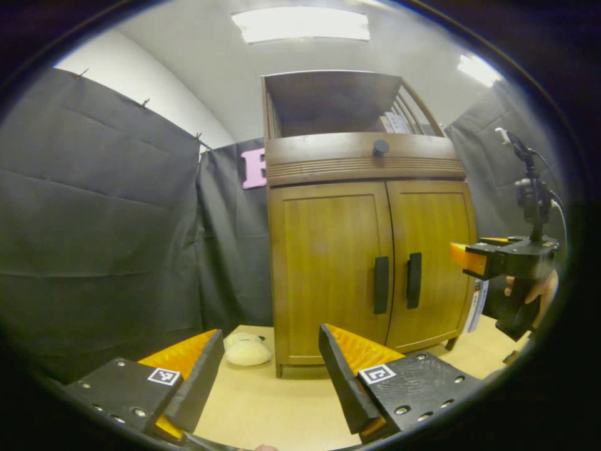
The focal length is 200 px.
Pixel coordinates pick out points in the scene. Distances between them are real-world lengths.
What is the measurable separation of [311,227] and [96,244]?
868 millimetres

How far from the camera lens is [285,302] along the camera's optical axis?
0.459 m

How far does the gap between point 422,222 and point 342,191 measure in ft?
0.790

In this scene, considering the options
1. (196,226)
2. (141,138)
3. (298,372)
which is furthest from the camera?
(196,226)

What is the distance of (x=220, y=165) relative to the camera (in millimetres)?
1249

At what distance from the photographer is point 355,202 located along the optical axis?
1.597 ft

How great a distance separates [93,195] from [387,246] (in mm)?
1112

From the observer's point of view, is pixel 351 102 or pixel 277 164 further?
pixel 351 102

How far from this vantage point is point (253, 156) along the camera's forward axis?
1.294m

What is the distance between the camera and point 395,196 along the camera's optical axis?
0.486 meters

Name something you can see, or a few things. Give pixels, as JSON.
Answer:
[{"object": "pale wood table", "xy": [265, 406]}]

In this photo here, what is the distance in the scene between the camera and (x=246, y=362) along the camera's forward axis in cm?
48.8

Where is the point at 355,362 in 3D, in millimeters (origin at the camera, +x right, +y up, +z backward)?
(39, -93, -92)

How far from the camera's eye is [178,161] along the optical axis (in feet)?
3.624

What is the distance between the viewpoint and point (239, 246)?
46.37 inches

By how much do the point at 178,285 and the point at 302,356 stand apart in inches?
34.87

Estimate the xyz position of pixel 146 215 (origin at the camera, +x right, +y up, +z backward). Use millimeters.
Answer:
(-792, 67, -816)

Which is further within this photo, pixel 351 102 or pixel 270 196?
pixel 351 102
